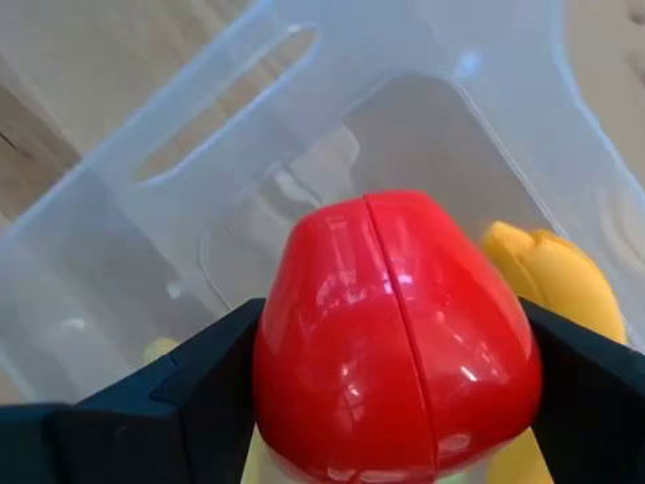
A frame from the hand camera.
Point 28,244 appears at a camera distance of nineteen centimetres.
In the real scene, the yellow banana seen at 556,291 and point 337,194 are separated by eight centimetres, point to point.
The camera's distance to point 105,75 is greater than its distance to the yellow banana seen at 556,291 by six centimetres.
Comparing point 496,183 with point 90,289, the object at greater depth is point 90,289.
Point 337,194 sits seventeen centimetres from the camera.
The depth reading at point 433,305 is seven centimetres.
